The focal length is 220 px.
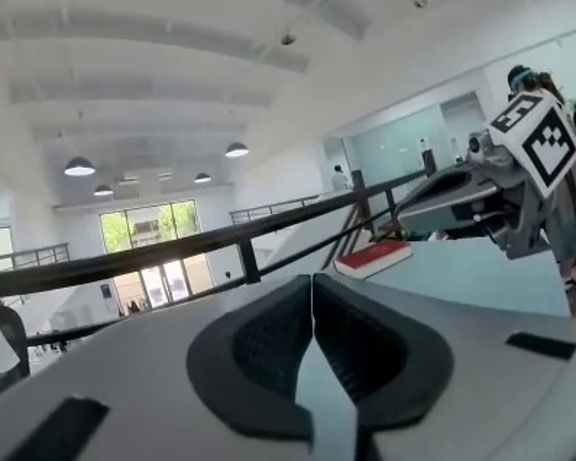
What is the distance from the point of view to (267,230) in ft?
3.48

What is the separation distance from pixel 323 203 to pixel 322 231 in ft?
7.39

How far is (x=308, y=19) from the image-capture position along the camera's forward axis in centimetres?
233.3

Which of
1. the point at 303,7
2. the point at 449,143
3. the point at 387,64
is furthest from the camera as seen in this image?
the point at 449,143

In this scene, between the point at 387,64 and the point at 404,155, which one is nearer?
the point at 387,64

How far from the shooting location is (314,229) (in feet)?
11.42

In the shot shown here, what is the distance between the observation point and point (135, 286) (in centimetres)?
591.1

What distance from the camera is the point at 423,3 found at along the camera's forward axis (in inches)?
70.27

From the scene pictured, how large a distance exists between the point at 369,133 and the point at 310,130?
1.68 metres

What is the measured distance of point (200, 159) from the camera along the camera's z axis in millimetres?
6590

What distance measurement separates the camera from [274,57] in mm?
3553

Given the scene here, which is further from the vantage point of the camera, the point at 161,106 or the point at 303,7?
the point at 161,106

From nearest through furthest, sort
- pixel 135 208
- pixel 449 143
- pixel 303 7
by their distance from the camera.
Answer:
pixel 303 7 < pixel 449 143 < pixel 135 208

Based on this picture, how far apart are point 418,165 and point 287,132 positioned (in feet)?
11.51

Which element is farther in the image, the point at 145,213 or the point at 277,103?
the point at 145,213

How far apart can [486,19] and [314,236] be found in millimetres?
4310

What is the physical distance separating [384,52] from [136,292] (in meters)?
8.46

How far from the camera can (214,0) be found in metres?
1.95

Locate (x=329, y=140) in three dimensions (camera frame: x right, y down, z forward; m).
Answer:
(1.087, -2.367, 5.382)

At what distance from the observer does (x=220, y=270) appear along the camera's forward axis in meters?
6.49

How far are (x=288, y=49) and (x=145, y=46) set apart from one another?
2.76 m

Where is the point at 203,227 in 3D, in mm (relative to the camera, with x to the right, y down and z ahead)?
(-2555, -24, 6581)

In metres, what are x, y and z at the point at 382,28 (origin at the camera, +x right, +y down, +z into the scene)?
(1.666, -3.541, 2.569)
